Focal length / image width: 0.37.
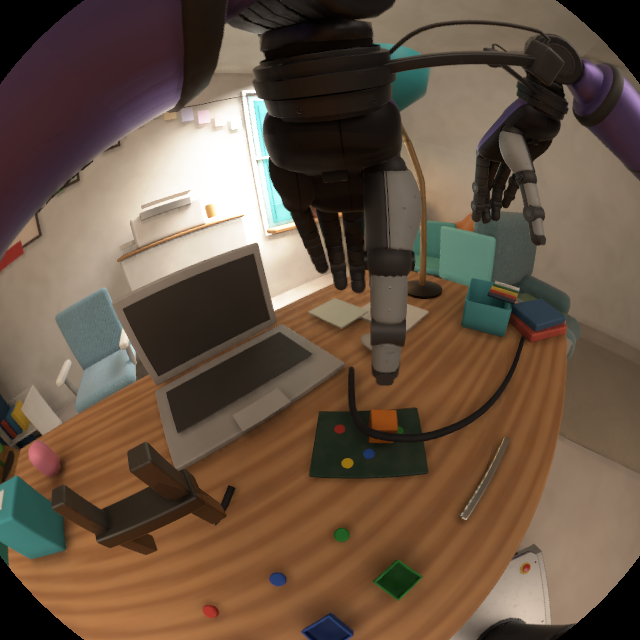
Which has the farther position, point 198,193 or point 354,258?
point 198,193

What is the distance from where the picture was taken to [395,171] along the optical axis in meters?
0.157

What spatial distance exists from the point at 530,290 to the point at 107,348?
330.3cm

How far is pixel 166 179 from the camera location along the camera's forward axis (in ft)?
5.749

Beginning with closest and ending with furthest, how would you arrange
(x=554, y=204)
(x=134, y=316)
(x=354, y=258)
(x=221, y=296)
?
(x=354, y=258), (x=134, y=316), (x=221, y=296), (x=554, y=204)

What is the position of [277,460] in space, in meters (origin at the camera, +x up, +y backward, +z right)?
(-0.280, -0.417, -0.085)

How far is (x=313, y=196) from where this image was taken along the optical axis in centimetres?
22.4

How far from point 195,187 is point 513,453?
2.872 metres

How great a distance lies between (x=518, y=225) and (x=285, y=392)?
1888 mm

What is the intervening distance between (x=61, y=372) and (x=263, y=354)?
1.490m

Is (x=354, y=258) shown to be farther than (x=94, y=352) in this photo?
No

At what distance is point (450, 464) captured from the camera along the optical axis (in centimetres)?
34.5

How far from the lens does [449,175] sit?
2.225 meters

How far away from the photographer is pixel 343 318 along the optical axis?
819 millimetres

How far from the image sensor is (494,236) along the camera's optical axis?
1225 millimetres

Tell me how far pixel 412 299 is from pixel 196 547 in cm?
101.4

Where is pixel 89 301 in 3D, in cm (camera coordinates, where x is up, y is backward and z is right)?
(12.5, -108.5, -156.0)

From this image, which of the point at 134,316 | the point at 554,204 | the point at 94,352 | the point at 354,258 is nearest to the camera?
the point at 354,258

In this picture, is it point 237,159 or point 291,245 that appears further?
point 291,245

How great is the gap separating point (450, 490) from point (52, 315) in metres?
3.093

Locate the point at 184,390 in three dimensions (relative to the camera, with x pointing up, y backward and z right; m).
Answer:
(-0.200, -0.585, -0.384)

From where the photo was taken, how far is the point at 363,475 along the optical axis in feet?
1.185

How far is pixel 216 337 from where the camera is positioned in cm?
71.1
